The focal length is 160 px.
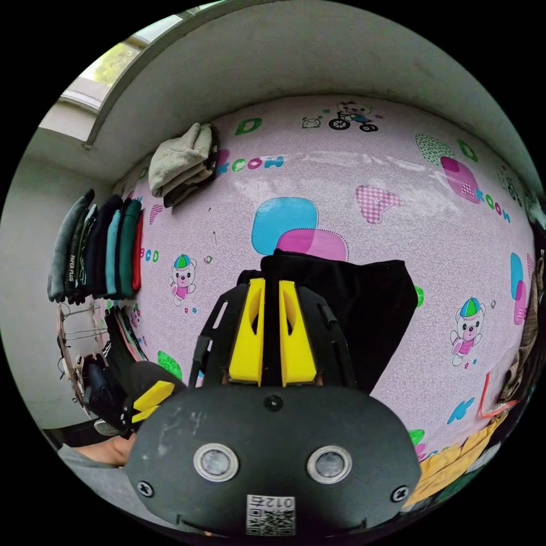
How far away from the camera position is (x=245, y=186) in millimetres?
350

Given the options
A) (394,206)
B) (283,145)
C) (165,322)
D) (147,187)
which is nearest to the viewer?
(394,206)

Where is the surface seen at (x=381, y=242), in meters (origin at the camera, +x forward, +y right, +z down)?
(0.247, 0.197, -0.063)

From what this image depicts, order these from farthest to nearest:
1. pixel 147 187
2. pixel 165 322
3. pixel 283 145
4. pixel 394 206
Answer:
1. pixel 147 187
2. pixel 165 322
3. pixel 283 145
4. pixel 394 206

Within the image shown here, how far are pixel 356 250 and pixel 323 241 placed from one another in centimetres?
6.3

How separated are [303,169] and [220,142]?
33.6cm

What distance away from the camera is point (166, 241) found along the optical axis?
0.445 meters

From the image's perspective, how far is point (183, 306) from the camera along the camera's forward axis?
39.7 cm

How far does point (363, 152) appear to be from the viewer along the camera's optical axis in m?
0.258

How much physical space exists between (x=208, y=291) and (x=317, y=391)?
0.365 meters

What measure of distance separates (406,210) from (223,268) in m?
0.409

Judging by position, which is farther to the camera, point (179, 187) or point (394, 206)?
point (179, 187)

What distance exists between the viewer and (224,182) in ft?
1.232

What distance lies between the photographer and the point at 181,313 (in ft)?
1.313

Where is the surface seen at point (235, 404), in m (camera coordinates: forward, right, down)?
(0.043, -0.013, 0.043)

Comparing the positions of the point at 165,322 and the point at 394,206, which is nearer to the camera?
the point at 394,206

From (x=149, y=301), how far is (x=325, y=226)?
1.970ft

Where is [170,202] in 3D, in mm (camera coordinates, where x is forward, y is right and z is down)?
(415, -329, -239)

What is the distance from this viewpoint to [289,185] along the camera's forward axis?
0.312 metres

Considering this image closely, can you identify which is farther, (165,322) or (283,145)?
(165,322)

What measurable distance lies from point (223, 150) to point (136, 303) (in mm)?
661

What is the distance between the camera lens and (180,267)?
16.10 inches

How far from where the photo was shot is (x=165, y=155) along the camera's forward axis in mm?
314
